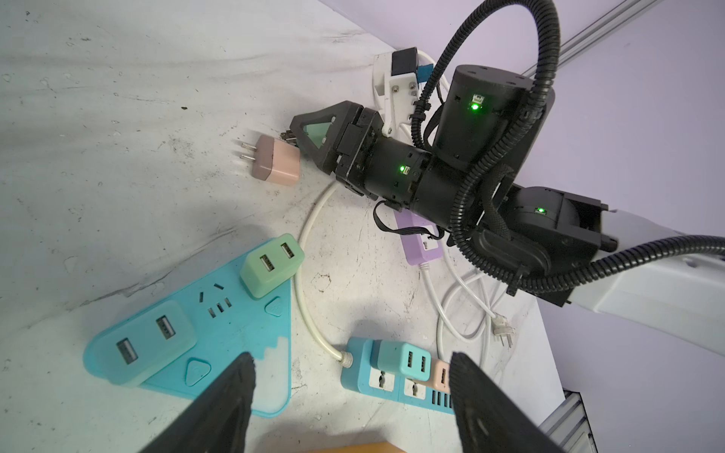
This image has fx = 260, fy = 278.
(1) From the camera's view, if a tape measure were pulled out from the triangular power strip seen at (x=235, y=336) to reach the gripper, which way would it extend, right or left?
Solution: right
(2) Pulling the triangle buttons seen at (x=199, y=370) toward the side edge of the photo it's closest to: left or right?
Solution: left
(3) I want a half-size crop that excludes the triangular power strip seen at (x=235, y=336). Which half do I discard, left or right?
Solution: left
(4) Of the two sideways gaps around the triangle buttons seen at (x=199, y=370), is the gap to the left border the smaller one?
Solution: yes
